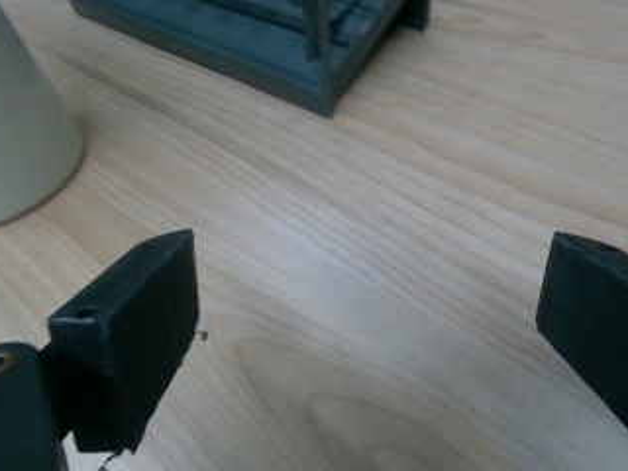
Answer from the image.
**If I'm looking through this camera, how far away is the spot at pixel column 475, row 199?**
17 cm.

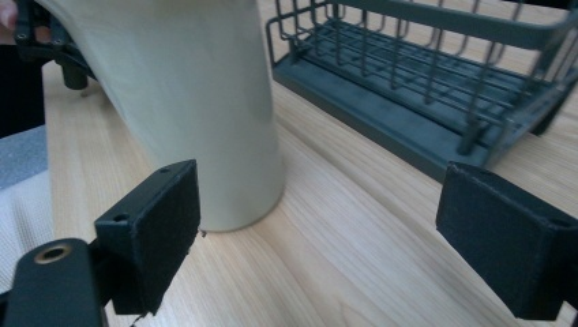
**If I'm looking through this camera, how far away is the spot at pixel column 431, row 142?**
21 cm.

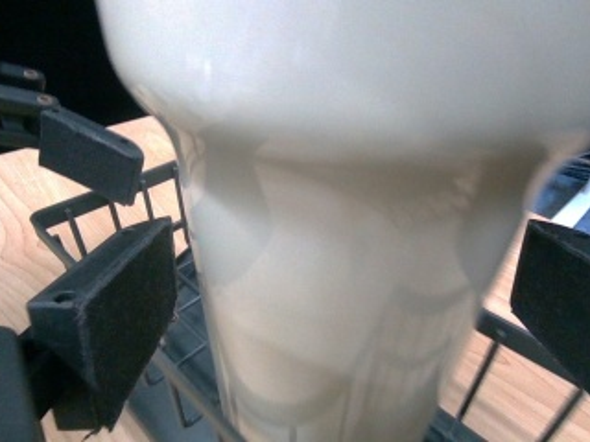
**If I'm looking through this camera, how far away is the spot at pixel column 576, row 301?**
7 cm.

